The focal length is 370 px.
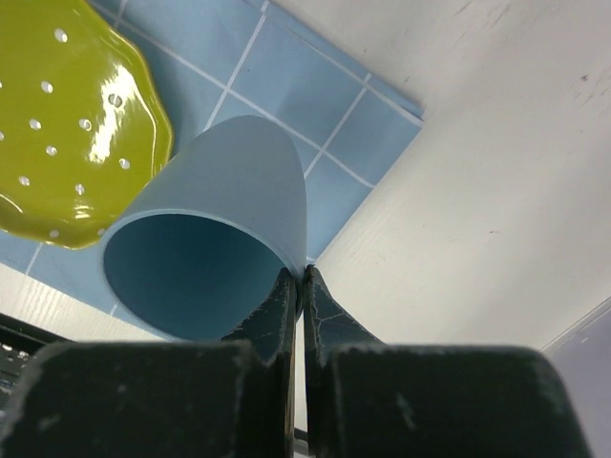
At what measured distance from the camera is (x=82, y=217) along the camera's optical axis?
0.307 m

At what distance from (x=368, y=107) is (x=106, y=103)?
0.186 metres

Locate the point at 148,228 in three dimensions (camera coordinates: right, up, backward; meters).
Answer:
(-0.068, 0.001, -0.161)

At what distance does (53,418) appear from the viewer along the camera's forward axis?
0.030 metres

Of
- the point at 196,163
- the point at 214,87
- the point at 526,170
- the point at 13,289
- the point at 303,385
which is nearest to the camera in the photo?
the point at 303,385

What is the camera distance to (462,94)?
266 millimetres

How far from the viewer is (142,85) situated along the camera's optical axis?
252mm

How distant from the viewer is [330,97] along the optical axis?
26.4 centimetres

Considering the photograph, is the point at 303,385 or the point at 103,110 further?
the point at 103,110

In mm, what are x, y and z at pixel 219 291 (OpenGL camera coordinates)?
(-42, -30, -181)

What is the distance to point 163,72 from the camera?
0.852 feet

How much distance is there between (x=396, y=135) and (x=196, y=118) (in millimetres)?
148

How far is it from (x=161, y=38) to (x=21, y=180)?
16.4cm

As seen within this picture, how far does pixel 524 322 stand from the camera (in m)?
0.369

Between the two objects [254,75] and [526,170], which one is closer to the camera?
[254,75]

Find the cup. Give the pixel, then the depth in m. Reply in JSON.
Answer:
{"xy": [220, 219], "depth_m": 0.119}

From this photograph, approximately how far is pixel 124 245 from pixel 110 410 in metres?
0.128

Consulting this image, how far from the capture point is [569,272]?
33.8 cm
